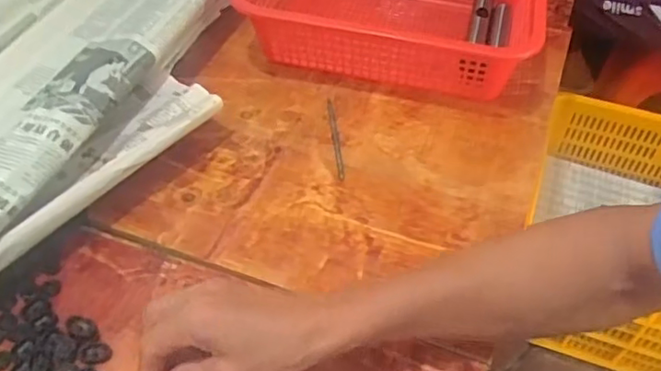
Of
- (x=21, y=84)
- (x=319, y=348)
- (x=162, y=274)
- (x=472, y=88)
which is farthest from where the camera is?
(x=472, y=88)

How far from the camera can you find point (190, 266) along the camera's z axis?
0.517 meters

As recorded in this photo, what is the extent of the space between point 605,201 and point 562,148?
0.137 metres

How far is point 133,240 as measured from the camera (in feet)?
1.759

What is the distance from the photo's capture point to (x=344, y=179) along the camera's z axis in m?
0.580

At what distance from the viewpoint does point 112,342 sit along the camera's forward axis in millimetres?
472

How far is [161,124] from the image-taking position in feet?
1.840

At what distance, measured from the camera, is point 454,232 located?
541 mm

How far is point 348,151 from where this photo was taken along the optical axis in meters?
0.607

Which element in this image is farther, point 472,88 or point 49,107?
point 472,88

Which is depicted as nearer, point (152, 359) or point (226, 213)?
point (152, 359)

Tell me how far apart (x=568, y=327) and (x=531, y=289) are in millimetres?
43

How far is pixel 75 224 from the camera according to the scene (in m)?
0.539

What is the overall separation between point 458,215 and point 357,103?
0.580 feet

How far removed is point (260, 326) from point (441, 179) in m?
0.260

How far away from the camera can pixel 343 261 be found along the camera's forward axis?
521 mm

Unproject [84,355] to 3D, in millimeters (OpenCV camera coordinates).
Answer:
(-181, 126, 459)

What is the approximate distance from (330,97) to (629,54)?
2.255 feet

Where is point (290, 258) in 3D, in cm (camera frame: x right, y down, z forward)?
(-3.4, 6.3, 52.4)

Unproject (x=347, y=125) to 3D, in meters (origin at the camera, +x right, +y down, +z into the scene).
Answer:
(0.019, -0.065, 0.629)

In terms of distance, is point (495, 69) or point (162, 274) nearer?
point (162, 274)

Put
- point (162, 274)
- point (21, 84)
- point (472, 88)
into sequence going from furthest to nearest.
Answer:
point (472, 88) → point (21, 84) → point (162, 274)

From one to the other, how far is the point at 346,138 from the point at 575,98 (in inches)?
27.13
